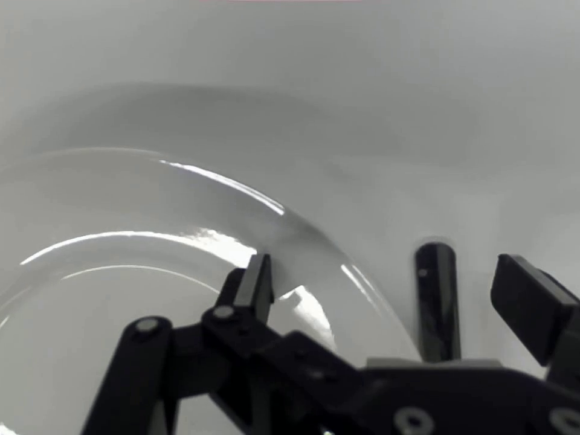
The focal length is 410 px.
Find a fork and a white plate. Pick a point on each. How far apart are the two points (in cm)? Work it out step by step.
Fork: pixel (437, 295), depth ≈ 16.8 cm
White plate: pixel (116, 205), depth ≈ 17.9 cm
Gap in the image plane ≈ 14.0 cm
Depth gap = 17.9 - 16.8 = 1.1 cm
Straight-line distance = √(gap in the image plane² + depth gap²) = √(14.0² + 1.1²) = 14.0 cm
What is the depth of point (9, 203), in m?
0.187
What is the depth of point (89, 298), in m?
0.184
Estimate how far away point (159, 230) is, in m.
0.174
